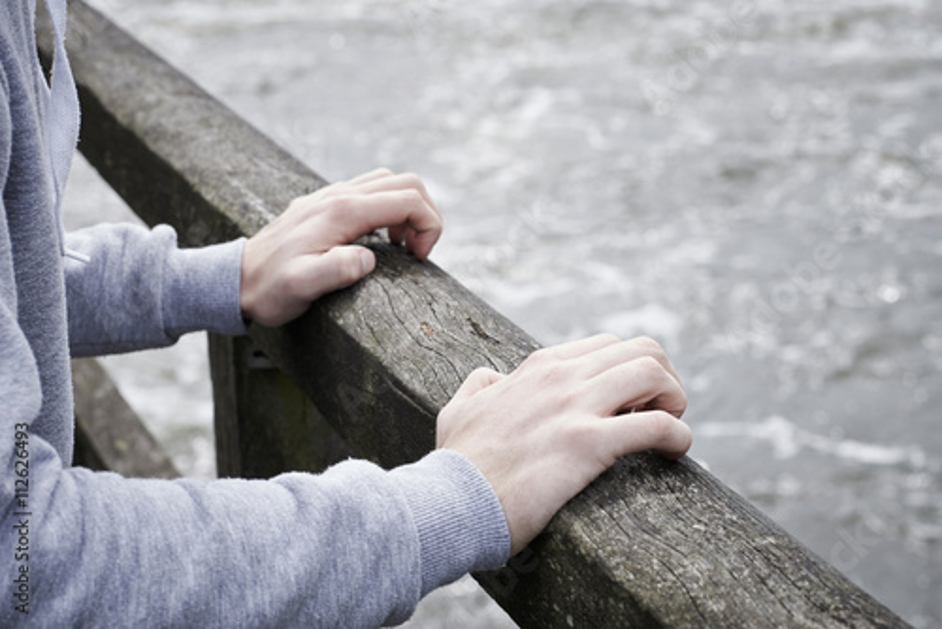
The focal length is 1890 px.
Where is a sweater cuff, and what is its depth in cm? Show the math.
Pixel: (453, 518)
Opposite edges: (430, 454), (473, 569)
Size in the image = √((473 - 430)² + (569 - 454)²) = 123 px
Real size ≈ 7.9 cm
Distance = focal length × real size / size in the image = 1890 × 7.9 / 123 = 121.4 cm
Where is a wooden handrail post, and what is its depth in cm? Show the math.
Pixel: (264, 417)
Opposite edges: (210, 336), (311, 471)
Size in the image = √((311 - 210)² + (471 - 336)²) = 169 px
Real size ≈ 16.1 cm
Distance = focal length × real size / size in the image = 1890 × 16.1 / 169 = 180.1 cm
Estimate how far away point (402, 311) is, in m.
1.412
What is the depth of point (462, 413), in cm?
126.3
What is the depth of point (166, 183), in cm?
170.4
